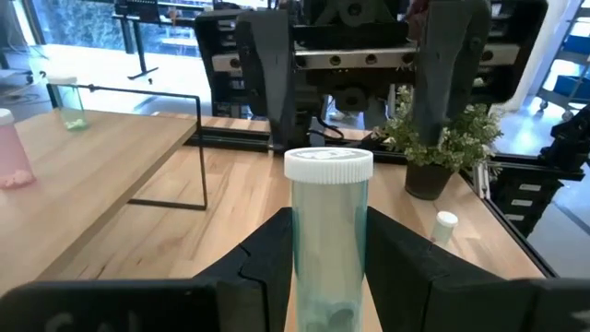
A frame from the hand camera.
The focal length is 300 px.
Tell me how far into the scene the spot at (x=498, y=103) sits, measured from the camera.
17.6 cm.

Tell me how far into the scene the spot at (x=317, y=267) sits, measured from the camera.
9.0 cm.

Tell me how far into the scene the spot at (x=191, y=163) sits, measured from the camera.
59.7 cm.

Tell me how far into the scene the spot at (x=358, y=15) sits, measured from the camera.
16.8 cm.

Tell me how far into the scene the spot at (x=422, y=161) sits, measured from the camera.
46.8 cm.

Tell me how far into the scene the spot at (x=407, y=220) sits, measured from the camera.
49.4 cm.

